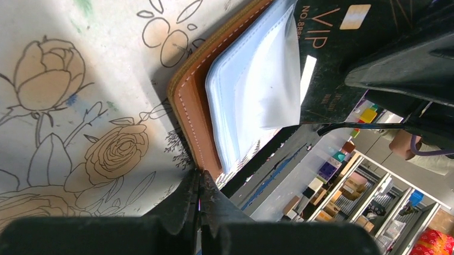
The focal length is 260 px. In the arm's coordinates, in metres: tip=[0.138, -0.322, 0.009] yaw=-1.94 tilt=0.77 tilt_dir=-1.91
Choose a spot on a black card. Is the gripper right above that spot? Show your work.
Black card: pixel (348, 25)
Going straight down, the gripper lands at: (194, 171)
Gap right in the image ≈ 0.072 m
Gap up in the image ≈ 0.073 m
Image right, in the arm's axes = (cos(yaw), sin(yaw)) = (cos(-1.94), sin(-1.94)) = (-0.361, -0.933)
Image up, in the arm's axes = (-sin(yaw), cos(yaw)) = (0.933, -0.361)
Move = gap right × image right + gap up × image up = 0.072 × (-0.361, -0.933) + 0.073 × (0.933, -0.361) = (0.042, -0.094) m
Goal = tip + move = (0.138, -0.322) + (0.042, -0.094) = (0.180, -0.416) m
Length of the move = √(0.042² + (-0.094)²) = 0.103 m
Lined up (within 0.02 m)? 0.103 ≥ 0.02, so no
